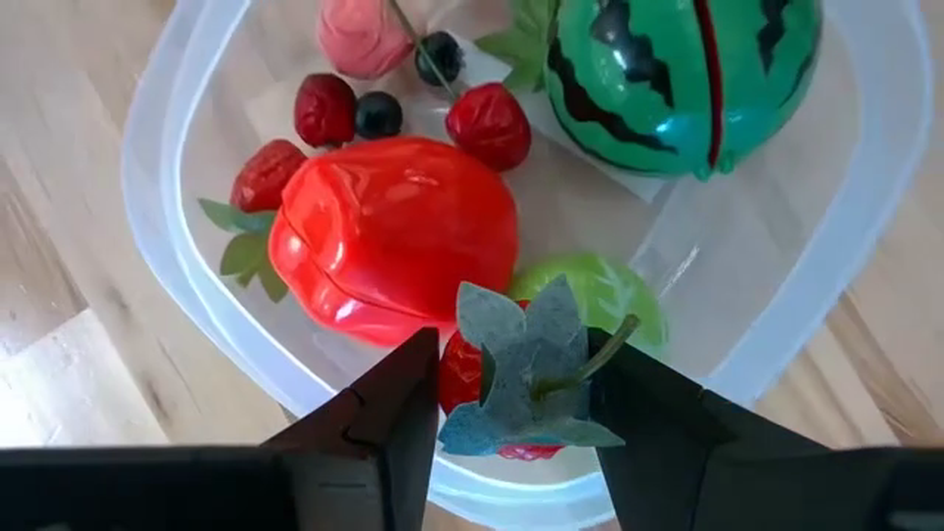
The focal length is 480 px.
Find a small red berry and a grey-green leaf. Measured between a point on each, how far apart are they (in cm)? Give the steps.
Small red berry: pixel (487, 120), depth ≈ 13.5 cm
Grey-green leaf: pixel (244, 252), depth ≈ 17.4 cm
Offset across the image ≈ 9.5 cm
Depth offset = 17.4 − 13.5 = 3.9 cm
Straight-line distance = √(offset across the image² + depth offset²) = √(9.5² + 3.9²) = 10.3 cm
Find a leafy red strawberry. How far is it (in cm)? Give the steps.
Location: (270, 168)
Edges: (246, 211), (286, 141)
Span in the image = √((286 − 246)² + (211 − 141)²) = 81 px
Real span ≈ 2.4 cm
Distance from the camera = focal length × real span / span in the image = 480 × 2.4 / 81 = 14.2 cm
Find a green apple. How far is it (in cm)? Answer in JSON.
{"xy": [614, 295], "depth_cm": 12.1}
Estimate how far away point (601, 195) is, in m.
0.164
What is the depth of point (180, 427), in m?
0.177
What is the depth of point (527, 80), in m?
0.153
